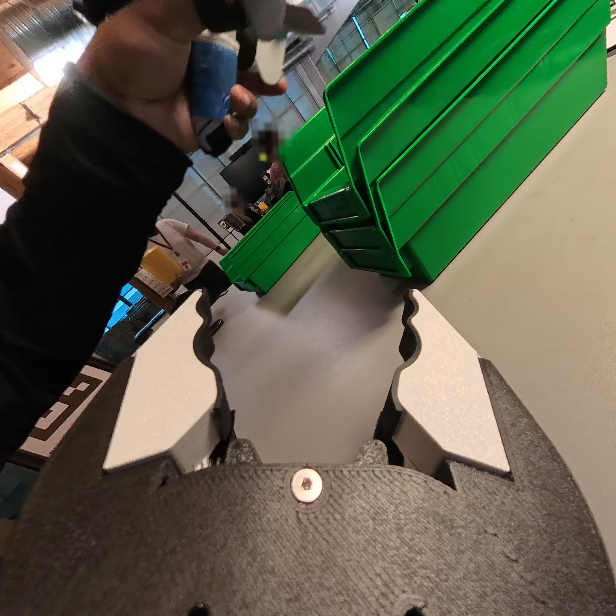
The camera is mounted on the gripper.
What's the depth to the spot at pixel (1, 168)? 220.3 centimetres, roughly.
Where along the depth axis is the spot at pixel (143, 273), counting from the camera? Around 243.8 centimetres.
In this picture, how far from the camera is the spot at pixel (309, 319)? Depth: 33.0 centimetres.
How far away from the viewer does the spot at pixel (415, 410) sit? It's roughly 6.9 centimetres from the lens.
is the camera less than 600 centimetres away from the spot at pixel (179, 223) Yes.
